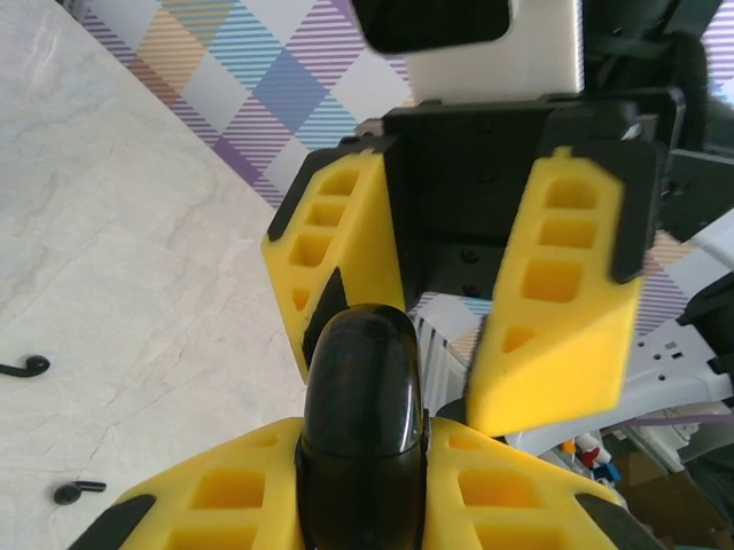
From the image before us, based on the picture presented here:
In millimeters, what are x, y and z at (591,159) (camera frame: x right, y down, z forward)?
(52, -27, 102)

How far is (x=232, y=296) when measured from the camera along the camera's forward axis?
20.32 inches

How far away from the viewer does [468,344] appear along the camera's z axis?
2.634 feet

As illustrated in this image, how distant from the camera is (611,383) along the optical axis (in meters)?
0.088

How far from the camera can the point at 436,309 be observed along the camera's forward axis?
2.580 ft

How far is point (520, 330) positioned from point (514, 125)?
0.069m

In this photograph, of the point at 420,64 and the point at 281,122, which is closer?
the point at 420,64

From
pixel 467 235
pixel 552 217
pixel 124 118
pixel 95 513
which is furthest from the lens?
pixel 124 118

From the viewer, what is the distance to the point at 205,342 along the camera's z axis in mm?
455

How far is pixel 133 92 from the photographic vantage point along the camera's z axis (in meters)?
0.613

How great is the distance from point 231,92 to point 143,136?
177mm

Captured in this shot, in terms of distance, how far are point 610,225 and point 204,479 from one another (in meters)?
0.087

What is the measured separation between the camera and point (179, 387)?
15.96 inches

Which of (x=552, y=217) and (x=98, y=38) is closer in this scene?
(x=552, y=217)

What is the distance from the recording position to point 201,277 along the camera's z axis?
1.643 feet

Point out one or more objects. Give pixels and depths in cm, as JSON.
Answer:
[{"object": "glossy black charging case", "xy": [361, 402], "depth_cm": 6.9}]

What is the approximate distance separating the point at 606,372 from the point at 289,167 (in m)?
0.688

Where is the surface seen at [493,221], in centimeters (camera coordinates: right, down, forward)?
(4.4, -1.8, 14.8)
